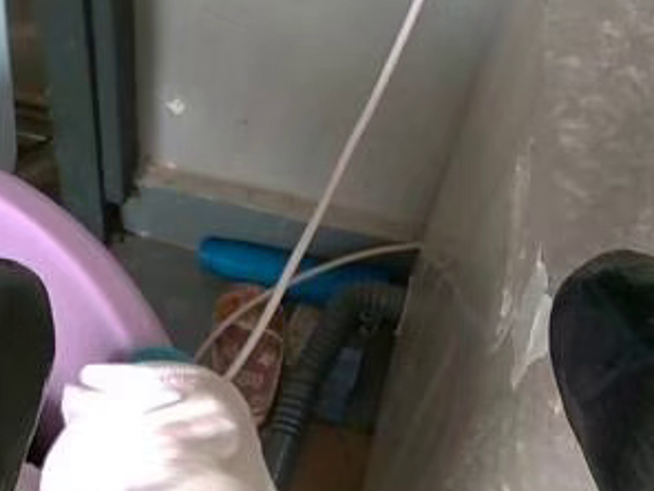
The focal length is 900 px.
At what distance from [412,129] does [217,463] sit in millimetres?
660

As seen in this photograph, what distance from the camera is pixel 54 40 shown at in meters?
0.805

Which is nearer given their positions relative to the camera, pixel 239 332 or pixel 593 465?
pixel 593 465

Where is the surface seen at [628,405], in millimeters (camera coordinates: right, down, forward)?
(28, 15, 86)

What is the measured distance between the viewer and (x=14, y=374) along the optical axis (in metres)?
0.092

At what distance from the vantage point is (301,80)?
0.840 meters

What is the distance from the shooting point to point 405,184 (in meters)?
0.900

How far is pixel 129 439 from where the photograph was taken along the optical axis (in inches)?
9.12

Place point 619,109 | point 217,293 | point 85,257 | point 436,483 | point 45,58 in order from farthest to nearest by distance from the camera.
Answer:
point 217,293, point 45,58, point 436,483, point 85,257, point 619,109

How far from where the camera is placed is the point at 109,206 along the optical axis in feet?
3.109

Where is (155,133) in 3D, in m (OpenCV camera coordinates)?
(-0.177, -0.114, 0.908)

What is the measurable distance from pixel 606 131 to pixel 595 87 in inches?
0.41

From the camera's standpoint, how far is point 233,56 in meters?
0.834

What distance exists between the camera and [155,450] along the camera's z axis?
0.228 m

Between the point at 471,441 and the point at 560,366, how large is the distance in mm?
183

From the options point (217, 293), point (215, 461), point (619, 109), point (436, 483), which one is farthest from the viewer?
point (217, 293)

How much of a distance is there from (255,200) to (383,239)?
0.453 ft

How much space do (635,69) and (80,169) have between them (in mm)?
792

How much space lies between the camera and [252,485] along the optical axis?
0.767 feet

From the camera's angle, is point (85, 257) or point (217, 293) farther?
point (217, 293)

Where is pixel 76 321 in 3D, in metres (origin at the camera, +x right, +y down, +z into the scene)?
(-0.078, 0.024, 0.270)

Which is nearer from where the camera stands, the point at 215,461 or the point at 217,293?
the point at 215,461

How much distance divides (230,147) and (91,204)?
16.5 cm
